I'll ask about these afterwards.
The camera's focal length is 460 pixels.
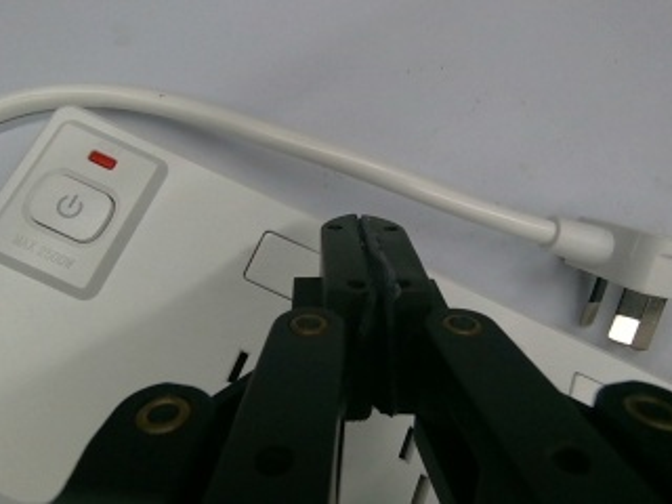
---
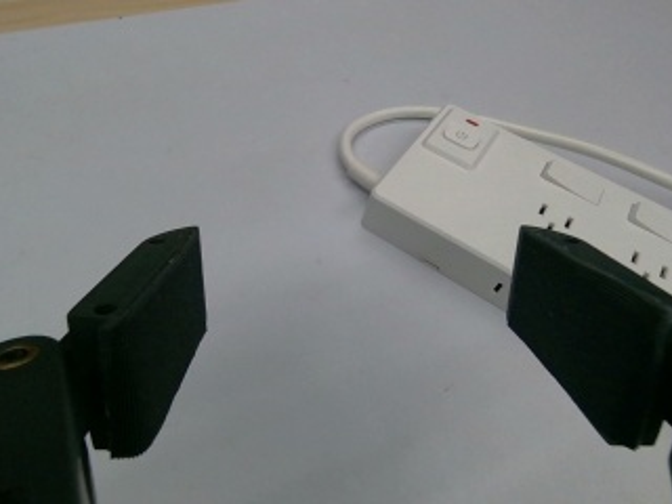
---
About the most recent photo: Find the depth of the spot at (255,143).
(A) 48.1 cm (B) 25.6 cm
(B)
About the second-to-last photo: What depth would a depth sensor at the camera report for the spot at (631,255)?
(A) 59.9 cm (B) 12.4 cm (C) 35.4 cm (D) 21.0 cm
(B)
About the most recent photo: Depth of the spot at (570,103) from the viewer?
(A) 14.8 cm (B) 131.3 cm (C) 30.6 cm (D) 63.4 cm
(C)
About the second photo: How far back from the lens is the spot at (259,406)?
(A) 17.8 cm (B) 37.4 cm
(A)
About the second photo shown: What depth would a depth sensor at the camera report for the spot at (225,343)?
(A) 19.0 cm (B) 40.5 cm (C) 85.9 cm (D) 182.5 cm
(A)
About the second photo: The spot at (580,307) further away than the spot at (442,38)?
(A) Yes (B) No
(B)
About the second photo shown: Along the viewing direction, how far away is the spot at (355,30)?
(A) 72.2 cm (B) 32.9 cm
(B)
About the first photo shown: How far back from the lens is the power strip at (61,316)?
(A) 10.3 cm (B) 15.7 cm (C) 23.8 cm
(A)
